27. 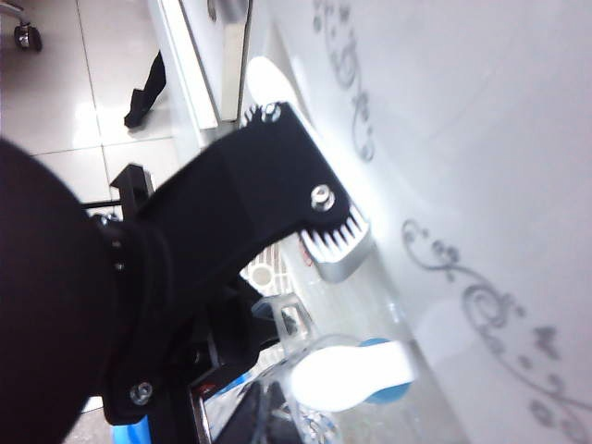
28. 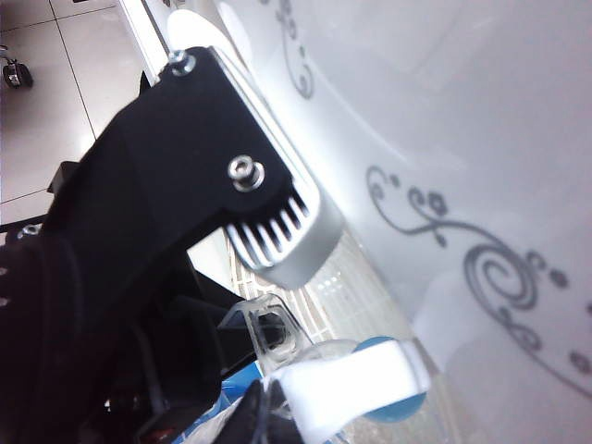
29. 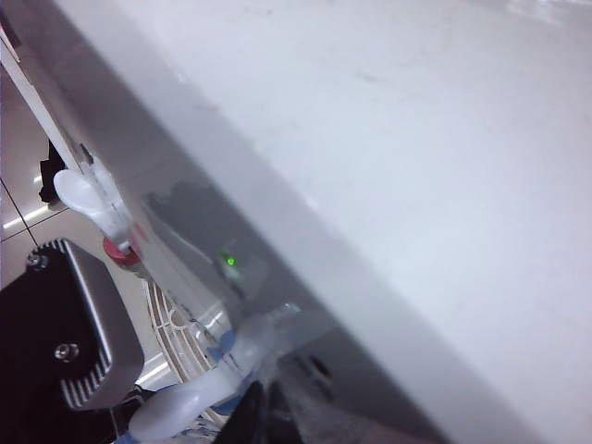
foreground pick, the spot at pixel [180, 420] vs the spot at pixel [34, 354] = The spot at pixel [34, 354]
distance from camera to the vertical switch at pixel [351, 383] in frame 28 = 10 centimeters
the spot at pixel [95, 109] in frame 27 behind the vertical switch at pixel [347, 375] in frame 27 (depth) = 98 centimeters
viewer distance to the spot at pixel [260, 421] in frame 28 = 8 centimeters
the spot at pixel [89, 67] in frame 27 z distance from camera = 114 centimeters
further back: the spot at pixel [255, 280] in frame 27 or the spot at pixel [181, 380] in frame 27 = The spot at pixel [255, 280] in frame 27
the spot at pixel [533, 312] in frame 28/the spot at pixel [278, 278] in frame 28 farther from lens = The spot at pixel [278, 278] in frame 28
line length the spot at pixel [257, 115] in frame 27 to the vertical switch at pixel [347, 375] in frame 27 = 10 centimeters
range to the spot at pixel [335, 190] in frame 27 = 14 centimeters
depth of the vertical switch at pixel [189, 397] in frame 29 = 19 centimeters
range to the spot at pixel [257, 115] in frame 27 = 16 centimeters
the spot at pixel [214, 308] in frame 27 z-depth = 17 centimeters
